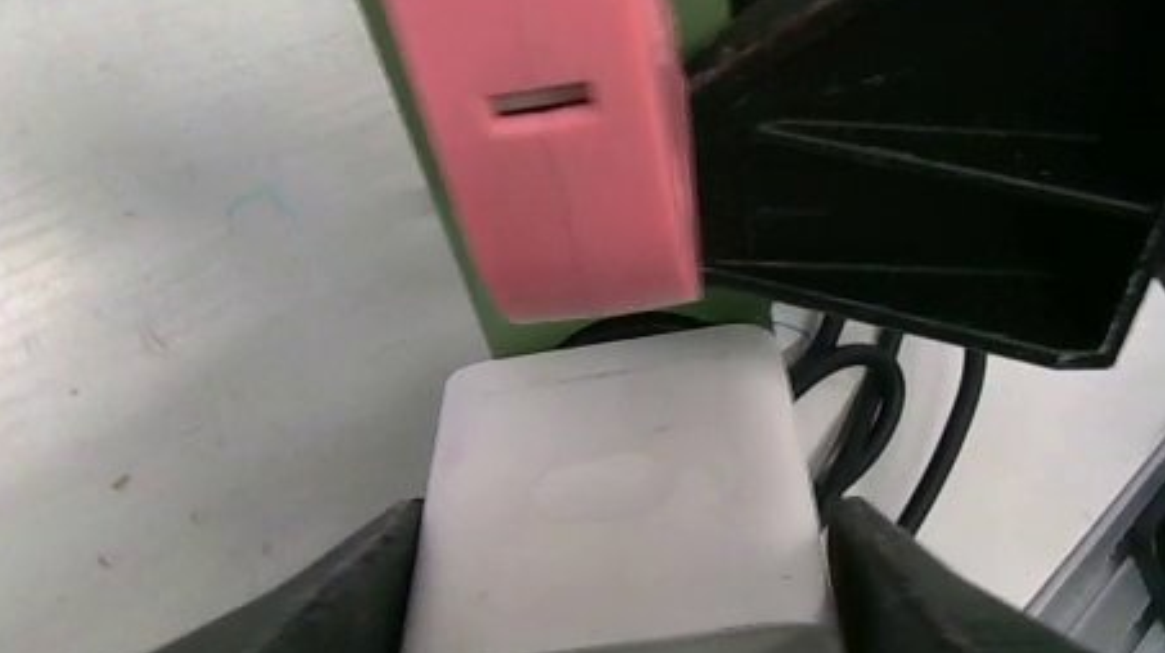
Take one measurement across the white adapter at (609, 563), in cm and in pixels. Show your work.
Physical size ≈ 5.0 cm
Edges: (412, 592), (819, 534)
Apparent size = √((819 − 412)² + (592 − 534)²) = 411 px
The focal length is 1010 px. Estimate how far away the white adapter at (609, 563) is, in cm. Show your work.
Distance = focal length × physical size ÷ apparent size = 1010 × 5.0 ÷ 411 = 12.3 cm
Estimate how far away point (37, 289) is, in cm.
19.5
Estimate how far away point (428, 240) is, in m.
0.243
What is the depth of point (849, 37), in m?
0.116
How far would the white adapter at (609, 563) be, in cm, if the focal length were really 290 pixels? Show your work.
Distance = focal length × physical size ÷ apparent size = 290 × 5.0 ÷ 411 = 3.5 cm
